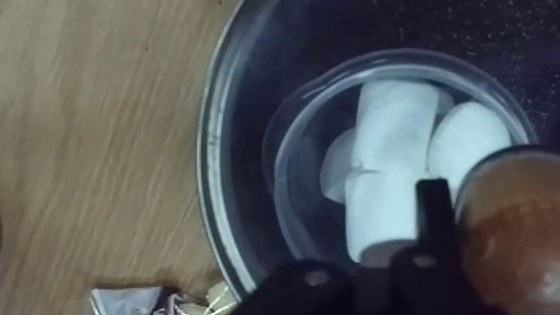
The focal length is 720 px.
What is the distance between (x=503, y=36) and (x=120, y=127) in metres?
0.193

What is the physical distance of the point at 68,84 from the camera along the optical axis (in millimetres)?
331

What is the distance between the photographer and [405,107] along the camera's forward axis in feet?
0.660

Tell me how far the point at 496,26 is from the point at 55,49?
0.675 ft

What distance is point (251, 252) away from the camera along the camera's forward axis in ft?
0.717

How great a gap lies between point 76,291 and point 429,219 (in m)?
0.260

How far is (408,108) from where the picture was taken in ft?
0.660

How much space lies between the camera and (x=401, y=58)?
7.80 inches

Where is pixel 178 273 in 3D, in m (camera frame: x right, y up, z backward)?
(-0.046, -0.054, -0.347)

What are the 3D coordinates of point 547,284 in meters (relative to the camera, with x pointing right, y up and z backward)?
(0.051, -0.024, -0.131)

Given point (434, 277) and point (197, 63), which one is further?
point (197, 63)

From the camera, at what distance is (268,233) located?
0.218 metres

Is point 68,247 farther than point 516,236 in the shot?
Yes

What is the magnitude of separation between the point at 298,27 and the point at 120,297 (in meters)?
0.195

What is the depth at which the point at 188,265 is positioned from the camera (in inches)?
13.58

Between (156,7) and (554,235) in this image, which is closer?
(554,235)

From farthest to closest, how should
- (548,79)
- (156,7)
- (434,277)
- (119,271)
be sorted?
(119,271), (156,7), (548,79), (434,277)

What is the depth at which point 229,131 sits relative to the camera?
0.211 meters

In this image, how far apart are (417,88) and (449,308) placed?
0.353 feet

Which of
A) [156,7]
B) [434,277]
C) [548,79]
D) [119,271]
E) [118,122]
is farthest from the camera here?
[119,271]

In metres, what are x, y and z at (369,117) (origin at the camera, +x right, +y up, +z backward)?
(0.026, 0.011, -0.204)

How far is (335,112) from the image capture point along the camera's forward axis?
20.9 cm
